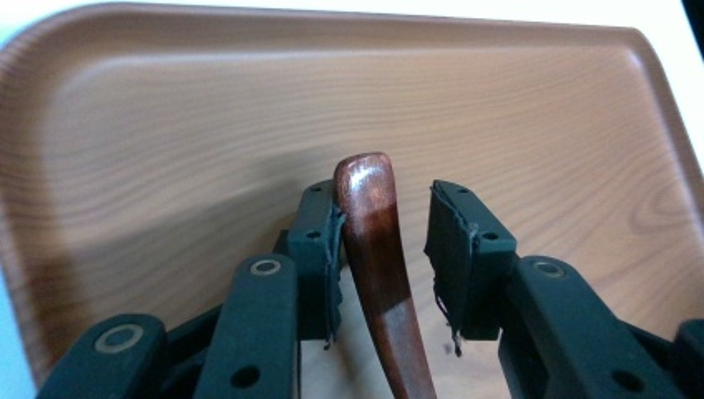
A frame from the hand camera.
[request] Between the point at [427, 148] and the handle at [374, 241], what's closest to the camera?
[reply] the handle at [374, 241]
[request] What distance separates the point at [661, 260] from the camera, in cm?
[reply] 22.6 centimeters
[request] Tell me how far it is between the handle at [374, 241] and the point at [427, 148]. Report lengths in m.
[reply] 0.066 meters
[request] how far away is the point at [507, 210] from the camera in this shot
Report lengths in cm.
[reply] 15.8 centimeters
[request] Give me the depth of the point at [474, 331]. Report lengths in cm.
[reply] 7.9 centimeters
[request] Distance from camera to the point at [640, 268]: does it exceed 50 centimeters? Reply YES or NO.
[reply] NO
